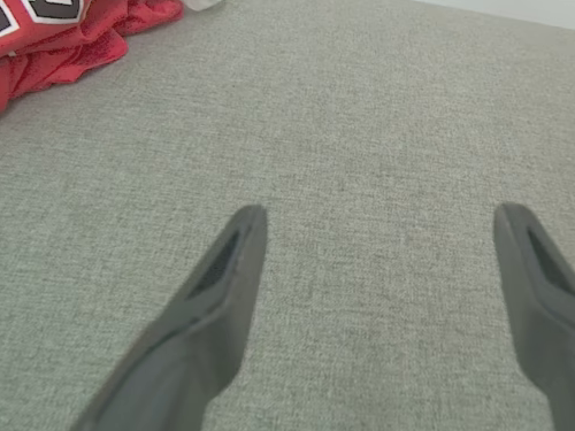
point column 91, row 329 depth - 190 millimeters
estimated depth of point column 215, row 8 - 364 millimeters
point column 182, row 175/point column 303, row 270 farther from lens - point column 182, row 175
lens-to-point column 39, row 43 distance - 263 millimeters
distance from camera to point column 39, row 247 - 210 millimeters
point column 83, row 143 depth (from camera) - 250 millimeters
dist point column 182, row 175 to point column 39, row 43 - 92 millimeters
